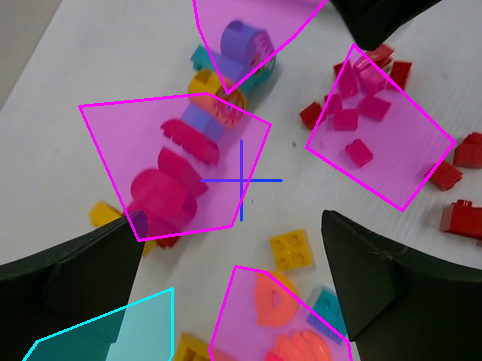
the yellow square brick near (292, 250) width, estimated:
3 centimeters
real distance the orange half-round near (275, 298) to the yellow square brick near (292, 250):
5 centimeters
